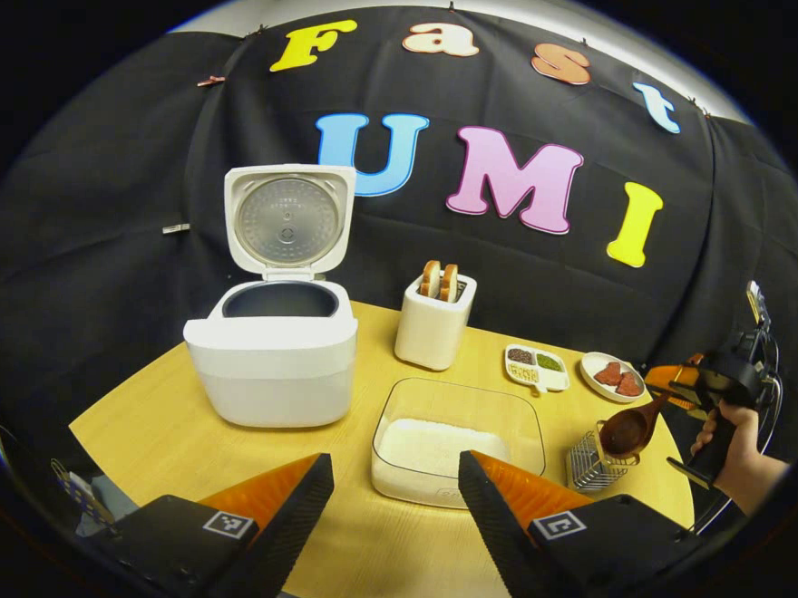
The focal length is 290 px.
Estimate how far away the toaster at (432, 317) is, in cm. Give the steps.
True size ≈ 12.6 cm
Opposite edges: (401, 309), (465, 327)
Apparent size = √((465 - 401)² + (327 - 309)²) = 66 px
Depth = focal length · true size / apparent size = 290 · 12.6 / 66 = 55.4 cm
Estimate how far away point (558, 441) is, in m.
0.410
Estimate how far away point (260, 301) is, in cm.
49.2
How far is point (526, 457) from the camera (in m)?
0.360
